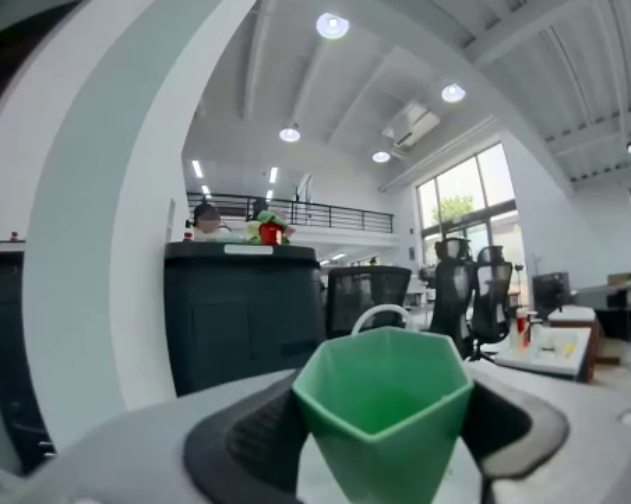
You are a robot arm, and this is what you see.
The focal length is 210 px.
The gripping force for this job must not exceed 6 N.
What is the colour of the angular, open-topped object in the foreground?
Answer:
Green
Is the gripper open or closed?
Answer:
It is not clear from the photo whether the gripper is open or closed.
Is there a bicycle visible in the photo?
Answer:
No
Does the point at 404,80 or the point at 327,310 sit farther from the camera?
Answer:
The point at 404,80, I'd say.
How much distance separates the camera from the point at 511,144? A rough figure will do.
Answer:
Its depth is about 3.2 m.
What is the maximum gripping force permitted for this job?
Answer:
6 N
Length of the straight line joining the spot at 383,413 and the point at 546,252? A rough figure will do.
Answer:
About 5.2 m, straight-line.
